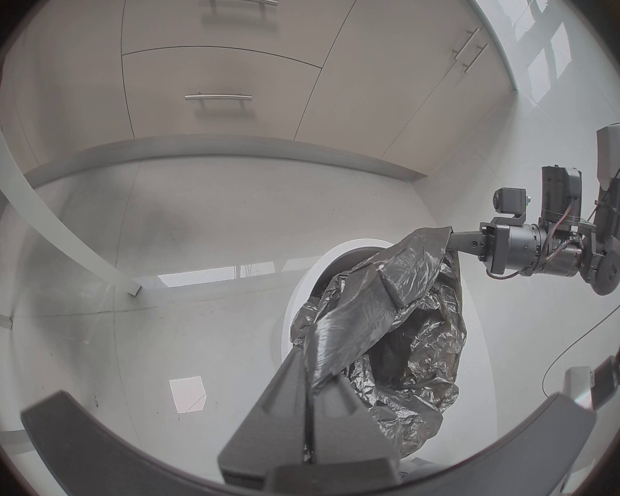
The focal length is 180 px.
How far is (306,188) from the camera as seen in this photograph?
0.587 metres

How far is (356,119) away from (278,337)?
64.1 centimetres

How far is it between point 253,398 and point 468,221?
1.057m

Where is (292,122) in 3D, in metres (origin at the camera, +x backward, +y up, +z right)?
(-0.453, 0.356, -0.047)

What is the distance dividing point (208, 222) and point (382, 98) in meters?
0.608

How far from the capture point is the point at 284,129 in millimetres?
465

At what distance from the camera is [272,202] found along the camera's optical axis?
504mm

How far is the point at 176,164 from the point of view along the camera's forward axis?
0.448m

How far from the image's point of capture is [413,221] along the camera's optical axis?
0.767 m

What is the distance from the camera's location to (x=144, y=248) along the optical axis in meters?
0.315

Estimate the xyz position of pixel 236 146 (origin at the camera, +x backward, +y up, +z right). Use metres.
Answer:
(-0.519, 0.332, -0.237)

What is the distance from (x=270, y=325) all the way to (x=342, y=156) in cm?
66.1

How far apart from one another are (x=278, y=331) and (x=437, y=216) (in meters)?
0.968

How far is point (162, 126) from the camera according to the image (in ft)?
1.054

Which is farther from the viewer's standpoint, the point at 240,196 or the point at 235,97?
the point at 240,196

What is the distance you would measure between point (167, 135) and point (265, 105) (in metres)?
0.271

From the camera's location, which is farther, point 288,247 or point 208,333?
point 288,247

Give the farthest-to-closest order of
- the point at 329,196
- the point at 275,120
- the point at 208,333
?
the point at 329,196, the point at 275,120, the point at 208,333

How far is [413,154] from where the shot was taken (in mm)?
683

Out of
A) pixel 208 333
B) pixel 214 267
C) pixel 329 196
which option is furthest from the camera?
pixel 329 196

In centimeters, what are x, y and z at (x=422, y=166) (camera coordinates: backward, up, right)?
(-77.0, 40.7, 55.9)

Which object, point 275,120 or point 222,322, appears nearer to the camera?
point 222,322

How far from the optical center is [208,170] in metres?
0.480
